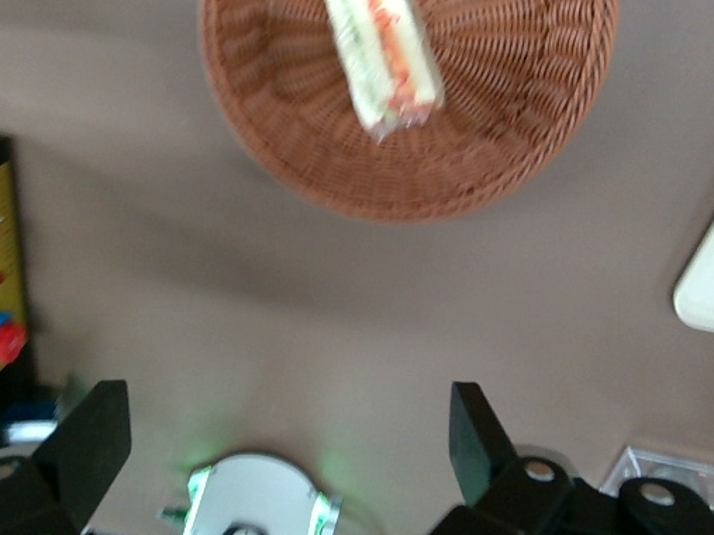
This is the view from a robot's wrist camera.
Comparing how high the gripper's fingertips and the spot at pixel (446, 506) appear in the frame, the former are higher.
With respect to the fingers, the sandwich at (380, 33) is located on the right.
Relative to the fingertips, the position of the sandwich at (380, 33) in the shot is higher.
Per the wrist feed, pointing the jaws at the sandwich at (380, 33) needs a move up.
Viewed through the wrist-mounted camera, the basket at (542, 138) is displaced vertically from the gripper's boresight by 6.7 cm up.
